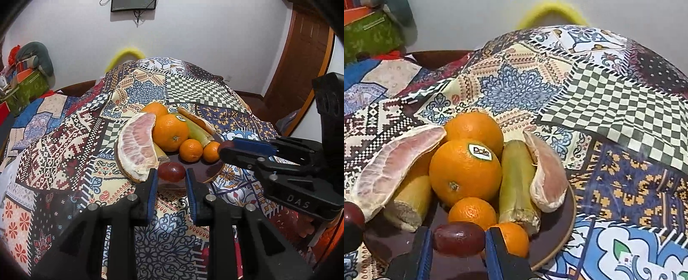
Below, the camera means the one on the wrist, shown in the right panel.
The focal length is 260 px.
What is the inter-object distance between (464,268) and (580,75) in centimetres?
36.5

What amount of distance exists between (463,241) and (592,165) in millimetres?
203

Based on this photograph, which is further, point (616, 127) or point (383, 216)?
point (616, 127)

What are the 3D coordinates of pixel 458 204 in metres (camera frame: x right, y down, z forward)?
(-0.042, 0.047, 0.183)

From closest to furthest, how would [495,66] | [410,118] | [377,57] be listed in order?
[410,118] < [495,66] < [377,57]

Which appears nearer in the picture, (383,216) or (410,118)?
(383,216)

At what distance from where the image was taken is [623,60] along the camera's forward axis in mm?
451

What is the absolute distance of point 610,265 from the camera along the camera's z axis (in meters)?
0.174

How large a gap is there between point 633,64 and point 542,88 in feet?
0.650

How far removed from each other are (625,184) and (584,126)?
0.296 feet

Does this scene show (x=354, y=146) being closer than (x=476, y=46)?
Yes

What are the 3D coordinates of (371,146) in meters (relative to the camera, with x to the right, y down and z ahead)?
(-0.180, 0.005, 0.289)

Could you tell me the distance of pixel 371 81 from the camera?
82.7 cm

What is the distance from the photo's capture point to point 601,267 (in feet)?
0.565

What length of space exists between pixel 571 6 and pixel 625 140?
1.131 meters

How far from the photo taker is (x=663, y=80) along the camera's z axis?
43.0cm

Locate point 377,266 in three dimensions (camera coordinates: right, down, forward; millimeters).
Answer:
(-109, 101, 168)

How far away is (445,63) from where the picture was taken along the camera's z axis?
0.873 metres

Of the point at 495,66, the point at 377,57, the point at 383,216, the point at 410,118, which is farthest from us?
the point at 377,57

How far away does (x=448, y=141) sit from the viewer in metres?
0.233

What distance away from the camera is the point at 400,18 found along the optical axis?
1.383 m

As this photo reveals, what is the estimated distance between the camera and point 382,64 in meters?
0.897

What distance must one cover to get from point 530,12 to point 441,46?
63.4 cm
